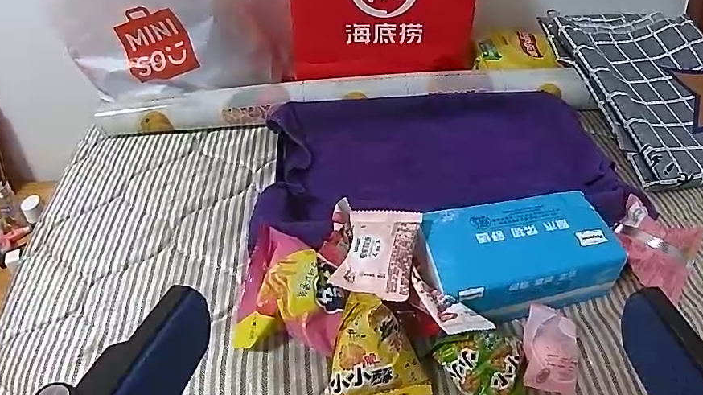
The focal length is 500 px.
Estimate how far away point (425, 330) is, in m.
0.332
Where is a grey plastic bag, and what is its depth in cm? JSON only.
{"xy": [145, 2], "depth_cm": 47.7}
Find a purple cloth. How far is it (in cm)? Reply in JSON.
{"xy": [434, 146], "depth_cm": 55.9}
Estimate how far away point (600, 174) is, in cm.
48.5
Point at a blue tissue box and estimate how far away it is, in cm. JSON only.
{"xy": [519, 251], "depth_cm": 35.8}
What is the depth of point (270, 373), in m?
0.321
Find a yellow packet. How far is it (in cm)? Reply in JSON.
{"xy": [515, 50], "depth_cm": 69.3}
